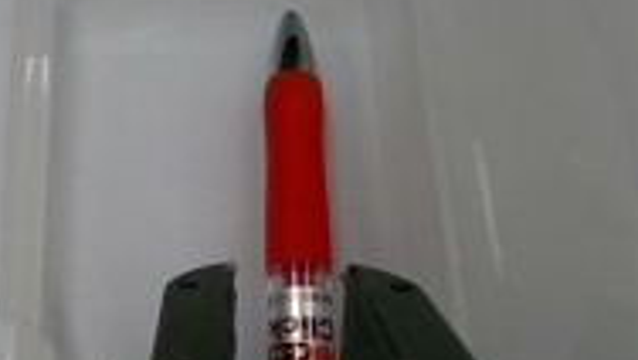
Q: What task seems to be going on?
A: Grasping a red pen
Q: Who's farther from the camera here, the spot at (28, 256) or the spot at (510, 39)?
A: The more distant is the spot at (510, 39).
Q: What's the 3D distance the spot at (79, 96) to the red pen near (300, 229)?
A: Estimated: 55 mm.
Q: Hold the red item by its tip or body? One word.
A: Body
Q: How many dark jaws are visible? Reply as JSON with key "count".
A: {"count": 2}
